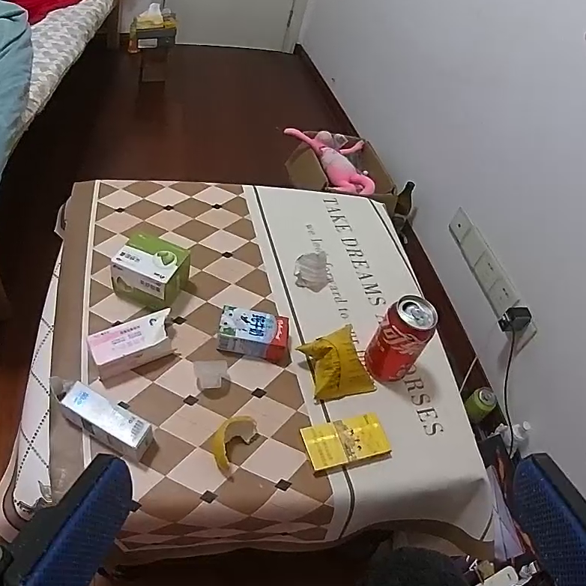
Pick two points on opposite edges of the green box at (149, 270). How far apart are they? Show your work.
Physical size ≈ 9.0 cm
Opposite edges: (137, 302), (162, 239)
Size in pixels = √((162 − 137)² + (302 − 239)²) = 68 px
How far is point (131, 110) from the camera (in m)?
1.73
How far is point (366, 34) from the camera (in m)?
1.71
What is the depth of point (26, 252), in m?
1.11
